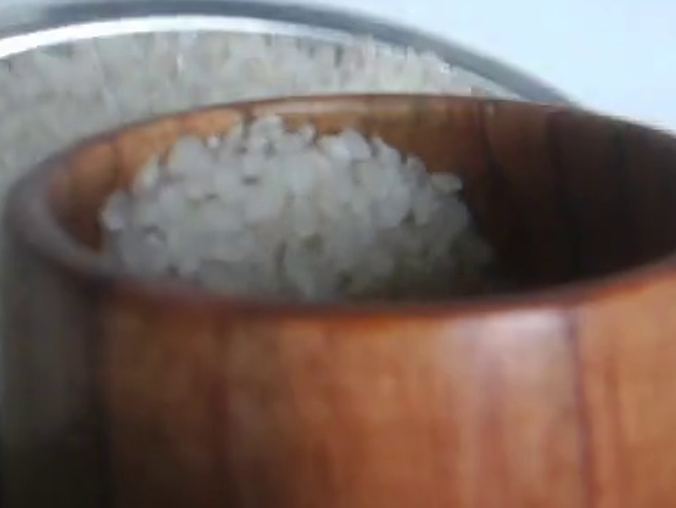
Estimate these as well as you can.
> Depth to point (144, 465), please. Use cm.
That's 6.5 cm.
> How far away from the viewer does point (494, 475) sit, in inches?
Point (494, 475) sits about 2.4 in away.
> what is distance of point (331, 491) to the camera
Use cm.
Looks like 6.1 cm.
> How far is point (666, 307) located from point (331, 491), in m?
Roughly 0.029 m in a straight line.
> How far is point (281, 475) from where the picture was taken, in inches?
2.4 in or so.
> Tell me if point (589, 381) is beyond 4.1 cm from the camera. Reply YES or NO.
YES
